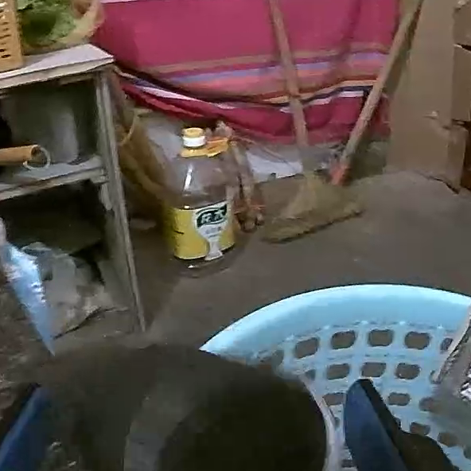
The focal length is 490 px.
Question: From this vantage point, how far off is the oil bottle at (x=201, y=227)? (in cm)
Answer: Maybe 109.6 cm.

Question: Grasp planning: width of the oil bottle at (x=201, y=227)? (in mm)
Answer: Around 151 mm across.

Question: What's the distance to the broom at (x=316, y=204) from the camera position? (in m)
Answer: 1.313 m from the camera.

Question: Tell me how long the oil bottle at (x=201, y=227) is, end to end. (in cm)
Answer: around 33.7 cm

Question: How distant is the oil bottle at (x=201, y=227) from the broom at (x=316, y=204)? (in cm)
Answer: I get 39.2 cm.

